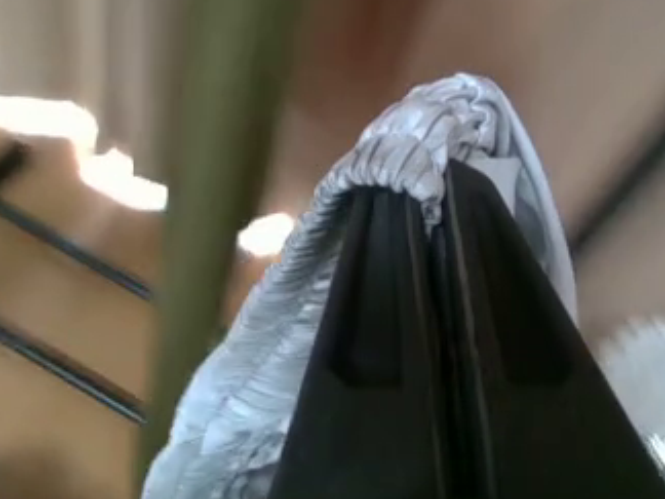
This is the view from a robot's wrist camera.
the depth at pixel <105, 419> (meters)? Roughly 0.842 m.
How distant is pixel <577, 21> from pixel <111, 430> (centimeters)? Roughly 70.2 cm.
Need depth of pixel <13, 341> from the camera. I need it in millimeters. Roughly 857 mm.
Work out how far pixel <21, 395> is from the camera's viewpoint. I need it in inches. Roughly 32.8 in.
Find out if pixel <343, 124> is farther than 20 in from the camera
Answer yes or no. Yes.
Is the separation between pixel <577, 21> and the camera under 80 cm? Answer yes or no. Yes.
